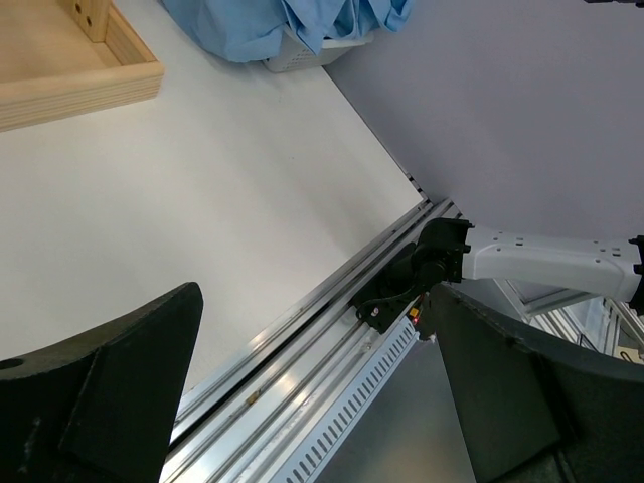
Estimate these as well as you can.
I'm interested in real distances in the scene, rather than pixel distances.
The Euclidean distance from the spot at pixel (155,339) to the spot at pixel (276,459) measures 37.7 cm.
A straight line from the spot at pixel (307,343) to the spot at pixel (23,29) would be 51.9 cm long.
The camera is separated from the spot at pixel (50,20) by 49.6 cm.
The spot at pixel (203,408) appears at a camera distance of 40.5 cm.
